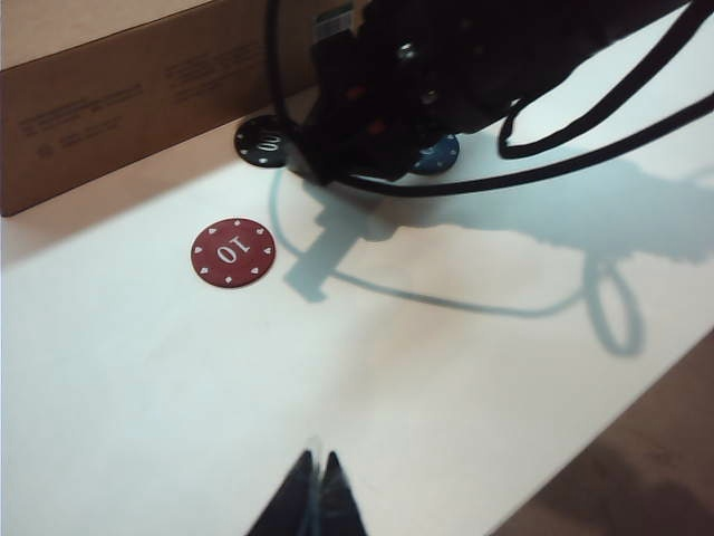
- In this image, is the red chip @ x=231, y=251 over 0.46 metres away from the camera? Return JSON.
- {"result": false}
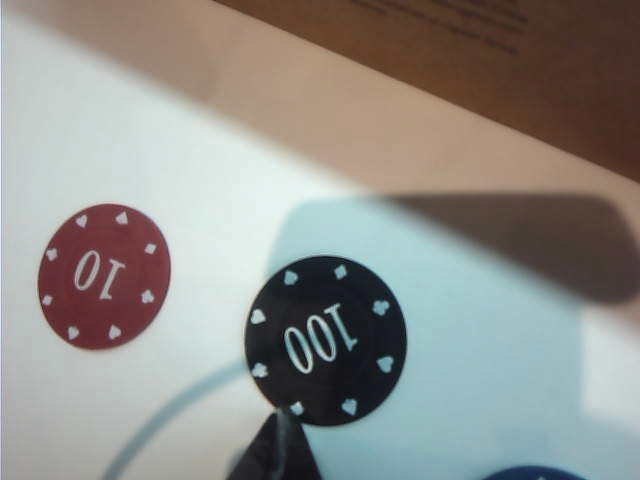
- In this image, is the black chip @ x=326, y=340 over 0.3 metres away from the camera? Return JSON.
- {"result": false}
